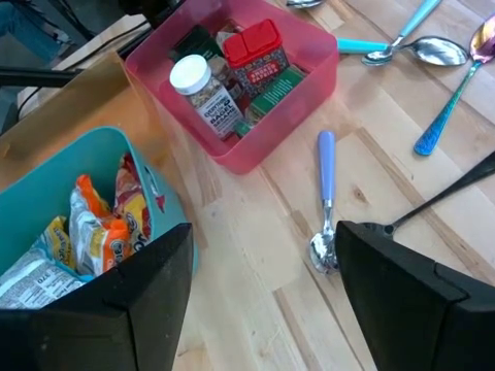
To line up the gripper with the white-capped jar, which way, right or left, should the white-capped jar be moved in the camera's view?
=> Right.
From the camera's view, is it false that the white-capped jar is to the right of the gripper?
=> Yes.
